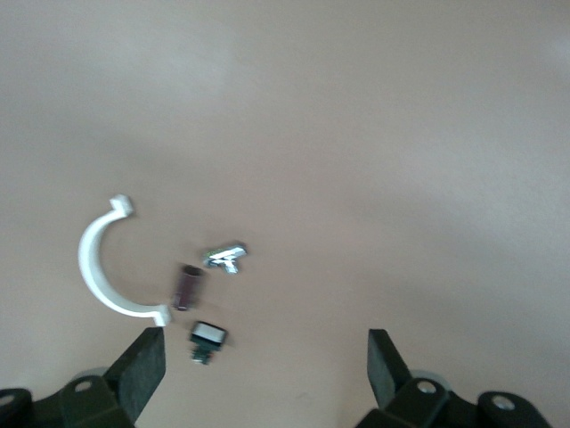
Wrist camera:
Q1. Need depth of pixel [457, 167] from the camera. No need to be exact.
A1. 18 in

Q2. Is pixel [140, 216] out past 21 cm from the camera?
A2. yes

